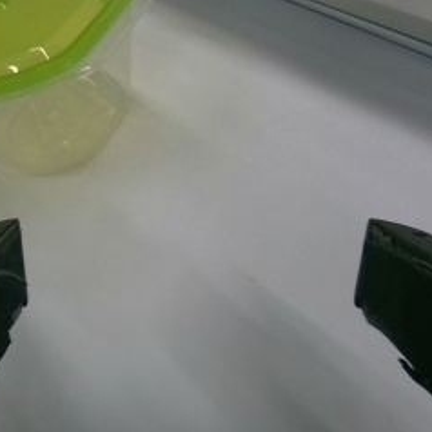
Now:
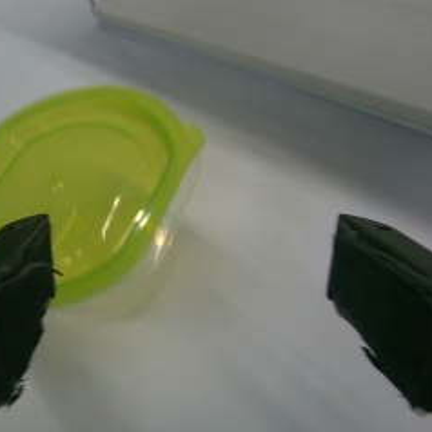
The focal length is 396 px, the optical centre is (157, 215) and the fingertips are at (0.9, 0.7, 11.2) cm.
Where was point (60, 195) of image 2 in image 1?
[3, 16]
